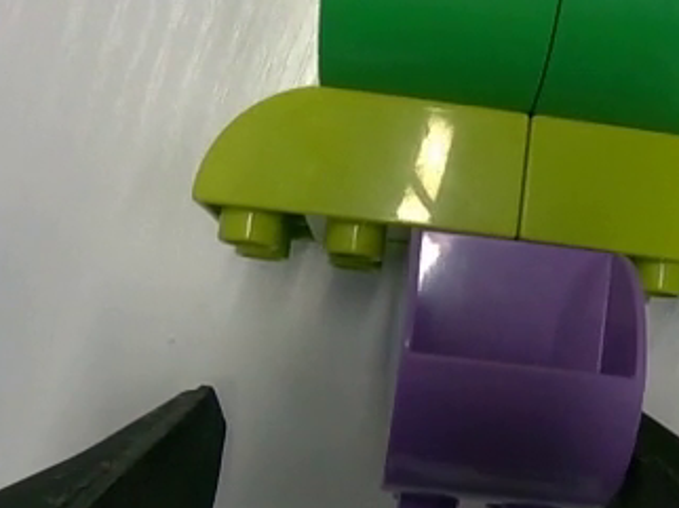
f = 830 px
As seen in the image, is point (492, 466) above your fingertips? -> no
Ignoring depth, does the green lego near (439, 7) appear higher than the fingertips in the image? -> yes
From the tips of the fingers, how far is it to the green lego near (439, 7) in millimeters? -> 71 mm
